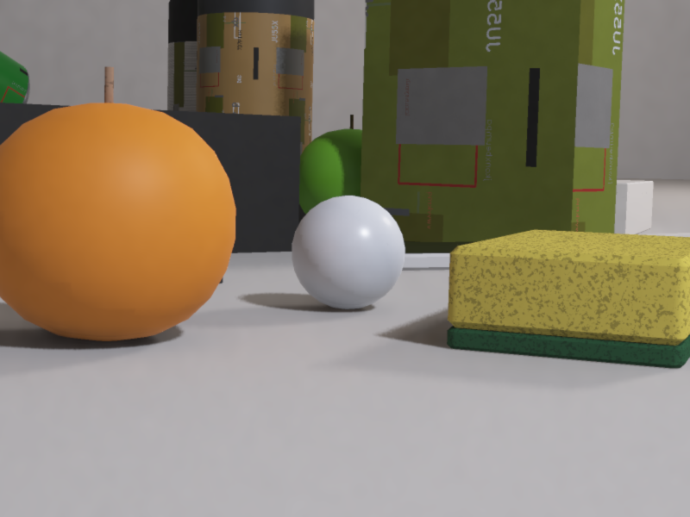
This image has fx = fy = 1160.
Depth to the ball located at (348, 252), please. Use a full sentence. In camera coordinates, the ball located at (348, 252) has a depth of 15.3 in.
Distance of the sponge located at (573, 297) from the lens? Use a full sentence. Relative to the camera, the sponge located at (573, 297) sits at a depth of 12.4 in.
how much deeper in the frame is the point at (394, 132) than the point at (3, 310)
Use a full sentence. Depth-wise, the point at (394, 132) exceeds the point at (3, 310) by 14.1 in.
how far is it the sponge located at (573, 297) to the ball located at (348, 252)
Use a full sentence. The sponge located at (573, 297) and the ball located at (348, 252) are 3.8 in apart.
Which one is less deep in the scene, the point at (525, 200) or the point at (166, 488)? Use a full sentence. For the point at (525, 200) versus the point at (166, 488), closer to the camera is the point at (166, 488).
